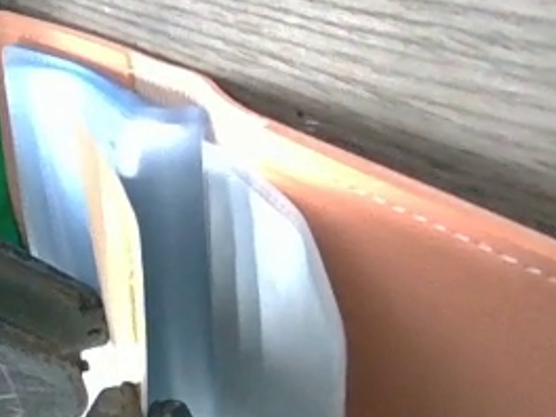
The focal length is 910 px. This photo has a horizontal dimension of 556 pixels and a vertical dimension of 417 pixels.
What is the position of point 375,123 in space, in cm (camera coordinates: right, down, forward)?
(1.1, -1.0, 10.9)

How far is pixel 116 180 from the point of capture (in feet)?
0.470

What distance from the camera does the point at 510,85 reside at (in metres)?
0.092

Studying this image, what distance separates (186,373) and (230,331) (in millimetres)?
13

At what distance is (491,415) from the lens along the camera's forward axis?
0.104 metres

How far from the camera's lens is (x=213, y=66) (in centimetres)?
13.3

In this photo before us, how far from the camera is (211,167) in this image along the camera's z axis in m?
0.136

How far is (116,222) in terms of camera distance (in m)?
0.150

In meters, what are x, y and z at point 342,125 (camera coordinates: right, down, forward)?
(0.007, -0.010, 0.114)

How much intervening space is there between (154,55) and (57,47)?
3.3 cm

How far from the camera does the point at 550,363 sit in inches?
3.74

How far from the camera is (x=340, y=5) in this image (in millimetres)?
108

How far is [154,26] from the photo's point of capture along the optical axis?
0.472ft

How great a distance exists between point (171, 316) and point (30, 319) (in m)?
0.041

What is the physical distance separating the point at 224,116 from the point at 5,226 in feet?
0.319

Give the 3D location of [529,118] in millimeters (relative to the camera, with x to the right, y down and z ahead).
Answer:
(24, -8, 92)

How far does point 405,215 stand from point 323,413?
0.110 ft

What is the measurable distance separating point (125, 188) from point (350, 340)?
4.2 cm
